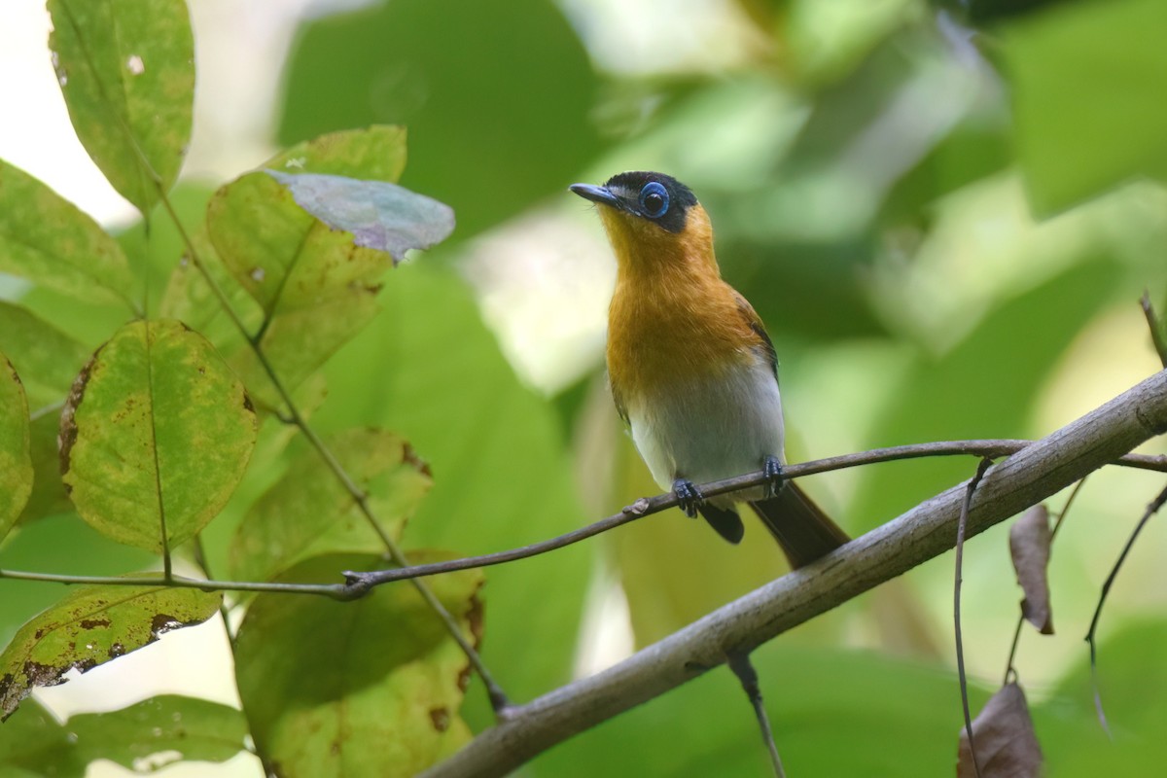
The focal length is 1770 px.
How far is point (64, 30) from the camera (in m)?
0.345
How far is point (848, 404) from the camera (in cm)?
60.0
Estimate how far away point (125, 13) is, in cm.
34.5
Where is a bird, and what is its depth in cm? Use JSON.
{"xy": [695, 367], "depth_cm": 47.0}
